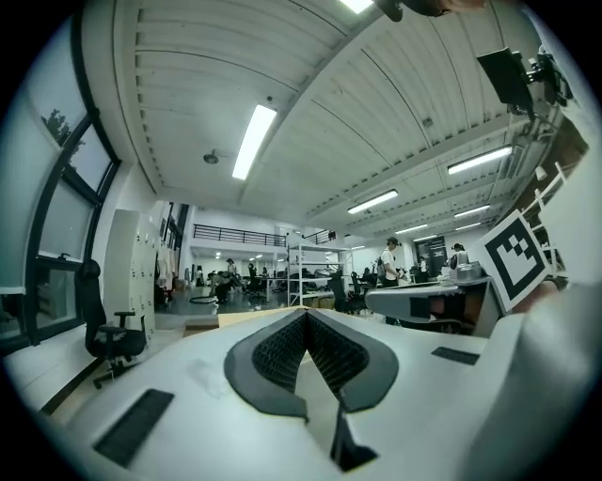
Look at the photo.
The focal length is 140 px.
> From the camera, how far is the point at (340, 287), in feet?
9.8 ft.
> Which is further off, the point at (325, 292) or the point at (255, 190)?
The point at (325, 292).
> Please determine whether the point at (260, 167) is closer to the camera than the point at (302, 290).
Yes.
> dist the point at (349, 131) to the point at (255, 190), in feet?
6.7 ft.
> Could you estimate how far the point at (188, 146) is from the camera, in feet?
4.7 ft.
